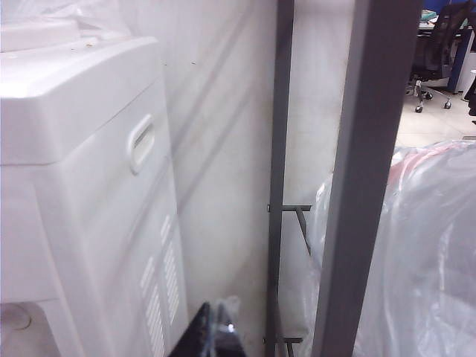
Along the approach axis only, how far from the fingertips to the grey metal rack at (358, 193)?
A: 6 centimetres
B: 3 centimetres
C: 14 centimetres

A

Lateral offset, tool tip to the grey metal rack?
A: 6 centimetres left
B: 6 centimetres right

B

